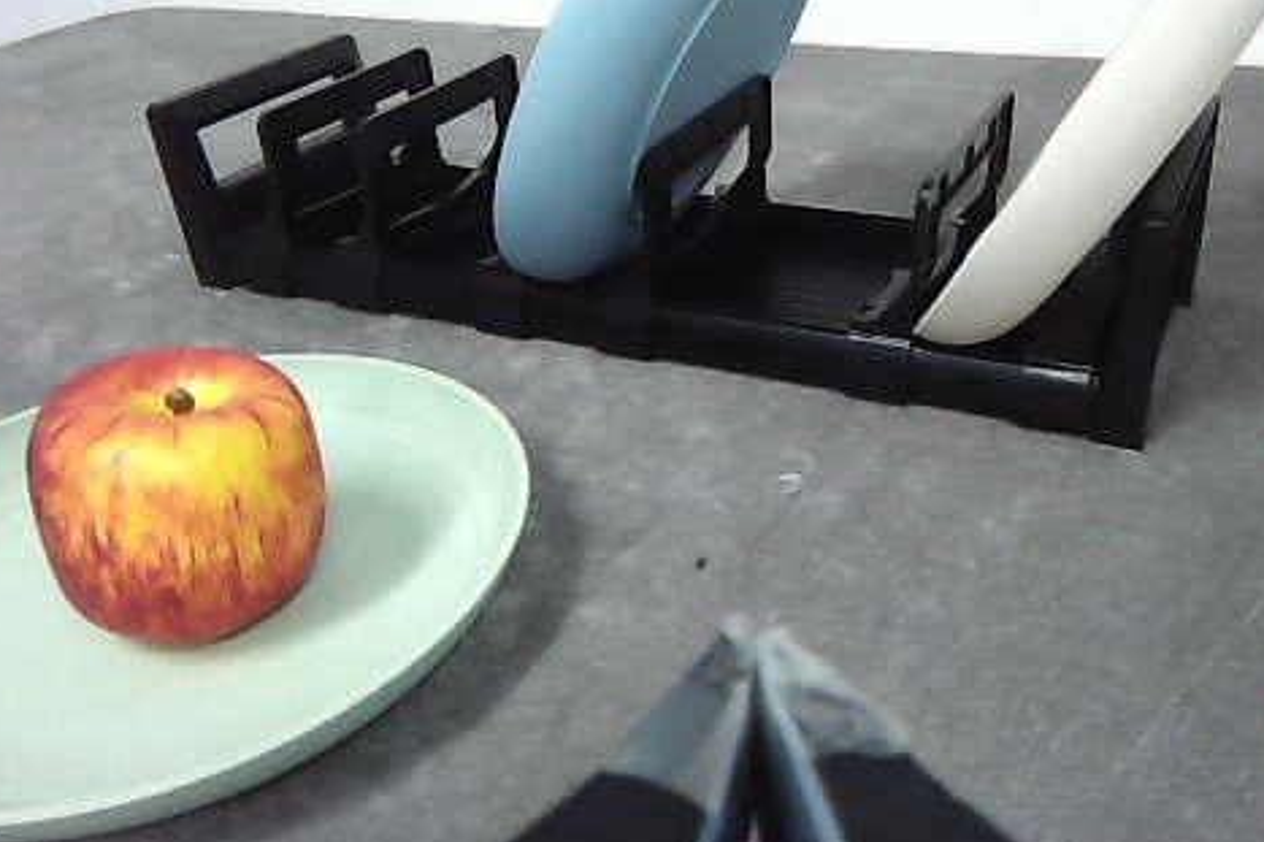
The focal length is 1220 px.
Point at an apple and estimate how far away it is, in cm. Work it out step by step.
Position in the image: (174, 456)
Endpoints: (175, 347), (175, 643)
Size in the image = 643 - 347 = 296 px
True size ≈ 7.7 cm
Depth = focal length * true size / size in the image = 1220 * 7.7 / 296 = 31.7 cm
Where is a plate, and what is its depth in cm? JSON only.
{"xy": [28, 726], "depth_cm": 30.7}
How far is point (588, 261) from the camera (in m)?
0.443
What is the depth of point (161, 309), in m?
0.512
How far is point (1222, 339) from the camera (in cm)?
44.1
